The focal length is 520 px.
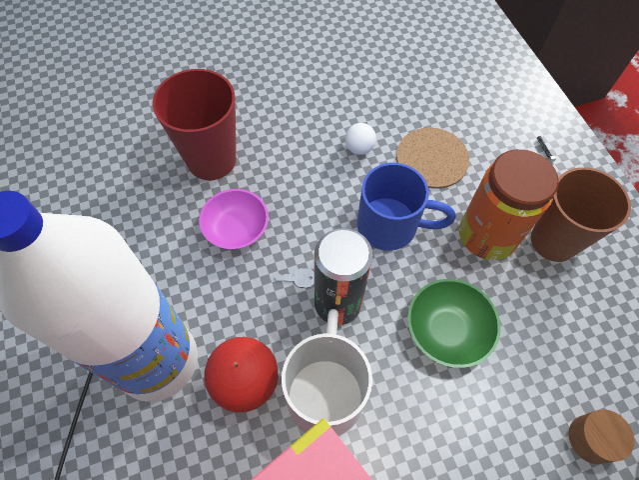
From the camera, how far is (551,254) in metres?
0.60

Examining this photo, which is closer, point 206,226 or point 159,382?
point 159,382

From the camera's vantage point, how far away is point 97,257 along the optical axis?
33.2cm

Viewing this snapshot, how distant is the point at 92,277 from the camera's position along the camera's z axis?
328 millimetres

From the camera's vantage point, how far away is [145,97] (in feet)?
2.38

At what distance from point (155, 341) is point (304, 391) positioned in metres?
0.18

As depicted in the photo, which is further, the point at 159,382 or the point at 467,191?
the point at 467,191

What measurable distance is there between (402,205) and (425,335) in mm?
165

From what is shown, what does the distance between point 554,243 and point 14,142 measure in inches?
26.89

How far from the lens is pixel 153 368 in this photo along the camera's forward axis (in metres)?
0.46

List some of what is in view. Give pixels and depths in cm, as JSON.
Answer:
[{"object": "jar", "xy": [508, 203], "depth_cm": 51.2}, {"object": "can", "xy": [341, 273], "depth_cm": 46.1}, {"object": "bowl", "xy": [234, 218], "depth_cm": 63.4}, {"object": "cup", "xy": [586, 207], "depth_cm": 59.6}]

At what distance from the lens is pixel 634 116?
1.68 meters

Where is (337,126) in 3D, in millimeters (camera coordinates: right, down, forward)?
(25, -153, 704)

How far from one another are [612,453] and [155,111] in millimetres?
570

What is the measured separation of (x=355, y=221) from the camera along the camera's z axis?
0.64 m

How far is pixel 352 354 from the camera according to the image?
0.49 metres

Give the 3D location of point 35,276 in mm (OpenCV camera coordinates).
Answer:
(-166, 21, 306)

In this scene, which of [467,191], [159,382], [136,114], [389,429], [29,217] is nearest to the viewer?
[29,217]
